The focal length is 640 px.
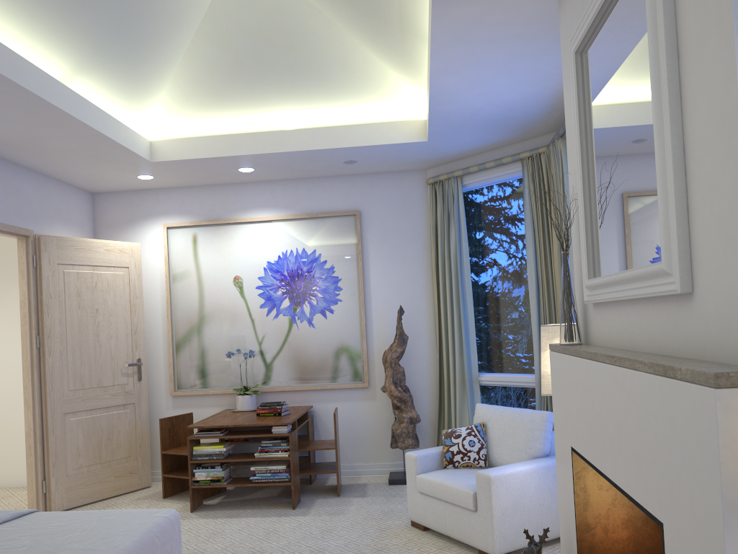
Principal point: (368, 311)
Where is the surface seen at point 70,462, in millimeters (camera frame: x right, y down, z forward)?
(-2209, 1113, 4719)

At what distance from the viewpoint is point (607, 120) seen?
1.94 metres

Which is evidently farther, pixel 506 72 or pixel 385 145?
pixel 385 145

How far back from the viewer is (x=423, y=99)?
445cm

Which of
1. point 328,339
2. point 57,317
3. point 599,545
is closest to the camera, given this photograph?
point 599,545

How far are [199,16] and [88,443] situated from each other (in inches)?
124

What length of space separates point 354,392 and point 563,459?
9.87 feet

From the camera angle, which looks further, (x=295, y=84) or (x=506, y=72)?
(x=295, y=84)

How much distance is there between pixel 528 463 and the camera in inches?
136

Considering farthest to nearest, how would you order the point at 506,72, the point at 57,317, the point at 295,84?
1. the point at 57,317
2. the point at 295,84
3. the point at 506,72

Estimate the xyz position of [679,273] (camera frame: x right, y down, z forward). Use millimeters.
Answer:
(690, -83, 1416)

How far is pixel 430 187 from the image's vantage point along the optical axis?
17.0 ft

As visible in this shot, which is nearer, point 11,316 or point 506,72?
point 506,72

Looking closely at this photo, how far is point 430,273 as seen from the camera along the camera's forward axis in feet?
17.2

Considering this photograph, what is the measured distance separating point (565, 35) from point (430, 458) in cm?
245

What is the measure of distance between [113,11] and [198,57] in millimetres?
784

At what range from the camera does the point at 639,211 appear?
5.57 ft

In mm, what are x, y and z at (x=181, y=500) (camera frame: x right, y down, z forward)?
(-1404, 1422, 4791)

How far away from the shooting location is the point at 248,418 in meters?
4.71

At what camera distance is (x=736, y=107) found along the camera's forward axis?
3.89 ft

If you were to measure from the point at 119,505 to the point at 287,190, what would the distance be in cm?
279

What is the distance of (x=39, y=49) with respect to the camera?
3.34m

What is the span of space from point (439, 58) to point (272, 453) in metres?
2.79
